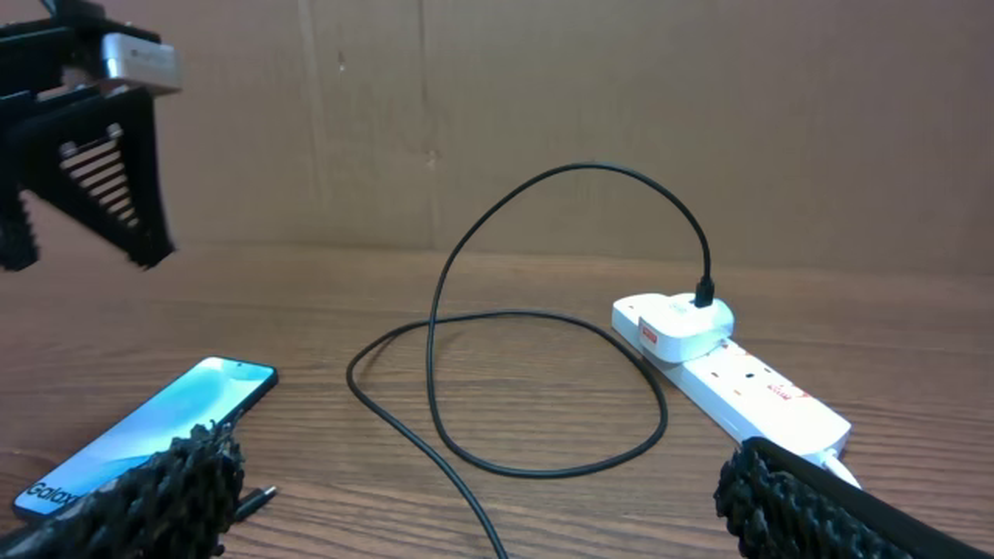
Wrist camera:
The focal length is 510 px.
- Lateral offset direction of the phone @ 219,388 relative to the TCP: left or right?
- Left, I think.
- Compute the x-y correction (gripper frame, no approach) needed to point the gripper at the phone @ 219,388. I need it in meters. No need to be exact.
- It's 0.21 meters to the left and 0.17 meters down in the gripper's frame.
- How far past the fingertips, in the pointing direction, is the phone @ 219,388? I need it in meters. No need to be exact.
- About 0.25 meters.
